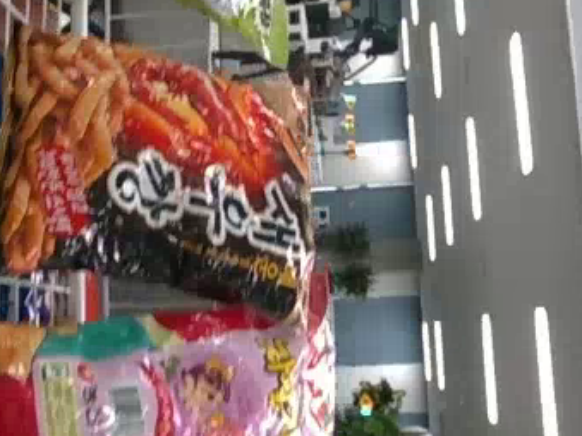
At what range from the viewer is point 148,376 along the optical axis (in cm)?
36.0

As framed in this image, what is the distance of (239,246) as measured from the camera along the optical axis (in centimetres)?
39.4

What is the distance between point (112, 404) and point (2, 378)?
2.20 inches

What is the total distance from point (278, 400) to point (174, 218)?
125 millimetres

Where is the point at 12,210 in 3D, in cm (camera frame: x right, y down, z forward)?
(-14.2, -0.4, 33.8)

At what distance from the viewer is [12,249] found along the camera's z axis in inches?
13.05

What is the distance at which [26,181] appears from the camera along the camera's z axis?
34.3 centimetres

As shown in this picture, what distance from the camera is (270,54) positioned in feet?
1.646

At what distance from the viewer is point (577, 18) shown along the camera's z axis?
0.449 m

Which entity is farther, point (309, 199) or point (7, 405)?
point (309, 199)

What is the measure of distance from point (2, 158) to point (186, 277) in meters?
0.120

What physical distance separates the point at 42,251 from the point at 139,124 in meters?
0.090

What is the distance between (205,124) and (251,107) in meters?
0.039

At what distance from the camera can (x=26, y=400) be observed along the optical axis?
32.6cm

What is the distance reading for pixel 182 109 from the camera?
39.3 cm

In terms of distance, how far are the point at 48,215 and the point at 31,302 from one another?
0.382 feet

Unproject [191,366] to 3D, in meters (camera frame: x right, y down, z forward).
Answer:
(-0.057, 0.086, 0.384)

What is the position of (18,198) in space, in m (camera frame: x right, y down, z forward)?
(-0.140, -0.010, 0.340)

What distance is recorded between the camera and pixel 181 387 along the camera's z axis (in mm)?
372
